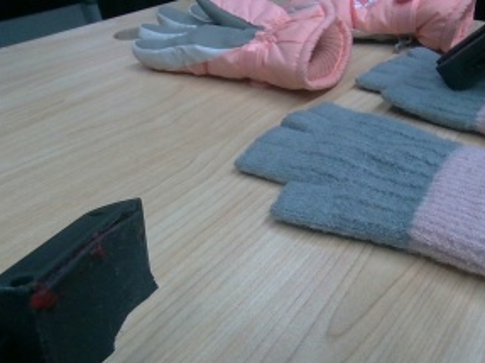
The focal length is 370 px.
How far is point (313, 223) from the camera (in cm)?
17.1
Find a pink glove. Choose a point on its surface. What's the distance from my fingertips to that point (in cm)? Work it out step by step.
Where the fingertips would meet: pixel (320, 227), depth: about 11.4 cm
Pink glove: pixel (272, 44), depth: about 27.1 cm
Ahead = object depth - fingertip depth = 27.1 - 11.4 = 15.7 cm
Right of the fingertips: about -2.1 cm
Down from the fingertips: about -12.5 cm
Total distance = sqrt(ahead^2 + right^2 + down^2) = sqrt(15.7^2 + (-2.1)^2 + (-12.5)^2) = 20.2 cm
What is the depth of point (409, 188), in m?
0.18
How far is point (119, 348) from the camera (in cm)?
13.3
